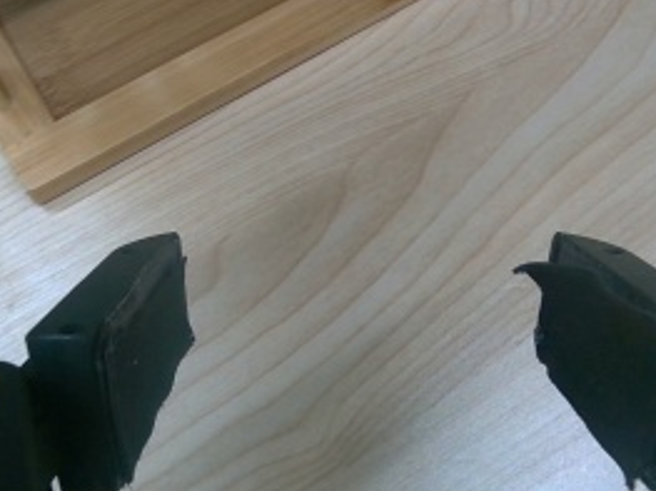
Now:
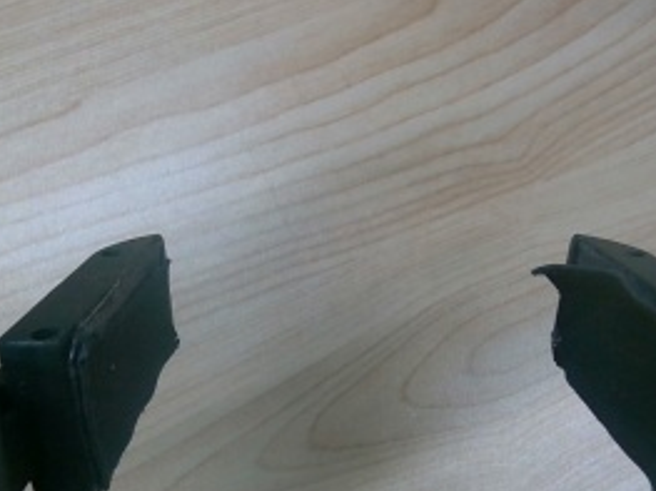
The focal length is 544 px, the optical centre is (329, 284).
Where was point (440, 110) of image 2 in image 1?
[230, 404]
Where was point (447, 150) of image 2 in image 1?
[241, 450]
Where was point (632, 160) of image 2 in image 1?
[437, 423]
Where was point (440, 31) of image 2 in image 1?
[223, 307]
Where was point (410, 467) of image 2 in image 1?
out of view
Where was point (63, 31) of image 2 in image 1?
out of view
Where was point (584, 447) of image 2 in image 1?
out of view
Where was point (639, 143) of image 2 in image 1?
[443, 400]
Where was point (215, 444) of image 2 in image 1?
out of view
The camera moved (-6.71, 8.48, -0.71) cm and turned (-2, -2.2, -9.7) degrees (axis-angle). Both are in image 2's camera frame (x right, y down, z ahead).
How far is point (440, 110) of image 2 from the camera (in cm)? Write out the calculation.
Same point in image 1: (230, 404)
Lens distortion: small
With the camera's turn undone = (230, 404) rotated by (2, 2.2, 9.7) degrees = (235, 367)
Disparity in y = 367 - 110 = 257 px
Pixels from centre = 367 - 284 = 83 px
Depth = (focal length · move down - pixels from centre · move ahead) / disparity = (544 · 8.48 - 83 · (-0.71)) / 257 = (4613.12 - (-58.93)) / 257 = 4672.05 / 257 = 18.2 cm
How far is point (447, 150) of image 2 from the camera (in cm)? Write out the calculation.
Same point in image 1: (241, 450)
Lens distortion: small
With the camera's turn undone = (241, 450) rotated by (2, 2.2, 9.7) degrees = (238, 413)
Disparity in y = 413 - 150 = 263 px
Pixels from centre = 413 - 284 = 129 px
Depth = (focal length · move down - pixels from centre · move ahead) / disparity = (544 · 8.48 - 129 · (-0.71)) / 263 = (4613.12 - (-91.59)) / 263 = 4704.71 / 263 = 17.9 cm
